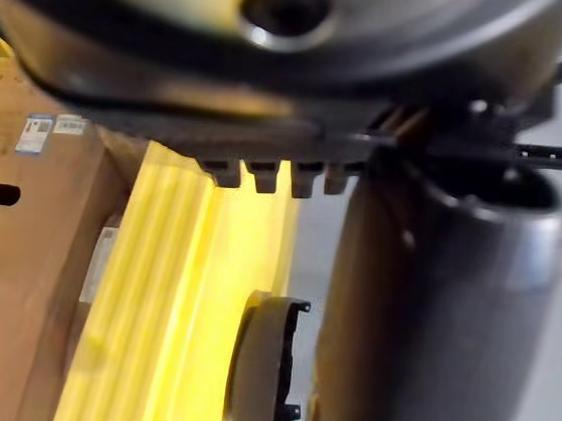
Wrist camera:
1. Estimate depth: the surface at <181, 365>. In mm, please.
Approx. 151 millimetres
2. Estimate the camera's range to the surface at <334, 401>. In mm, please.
Approx. 69 millimetres
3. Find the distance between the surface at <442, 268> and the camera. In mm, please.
Approx. 44 millimetres
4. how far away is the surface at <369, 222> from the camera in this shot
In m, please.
Approx. 0.058 metres
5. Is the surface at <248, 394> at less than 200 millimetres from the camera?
No
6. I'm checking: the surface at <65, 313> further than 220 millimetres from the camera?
Yes
